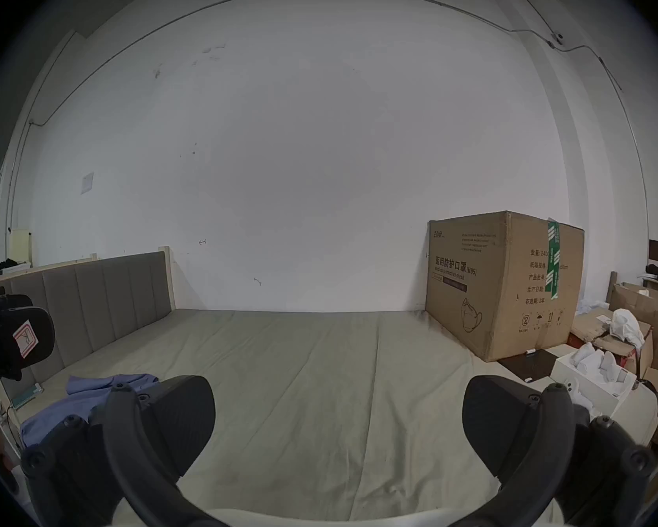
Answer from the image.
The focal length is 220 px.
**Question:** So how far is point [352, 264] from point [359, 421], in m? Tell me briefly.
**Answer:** Straight-line distance, point [352, 264] to point [359, 421]: 0.820m.

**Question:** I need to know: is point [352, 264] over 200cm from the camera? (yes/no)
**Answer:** no

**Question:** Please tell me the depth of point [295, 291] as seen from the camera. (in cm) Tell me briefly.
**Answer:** The estimated depth of point [295, 291] from the camera is 116.1cm.

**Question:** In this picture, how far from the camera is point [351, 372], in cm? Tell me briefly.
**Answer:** From the lens, point [351, 372] is about 59.1cm away.

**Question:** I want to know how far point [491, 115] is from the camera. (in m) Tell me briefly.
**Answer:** Point [491, 115] appears at a camera distance of 0.982m.

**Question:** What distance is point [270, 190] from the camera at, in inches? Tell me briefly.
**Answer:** The camera sees point [270, 190] at a depth of 43.4in.

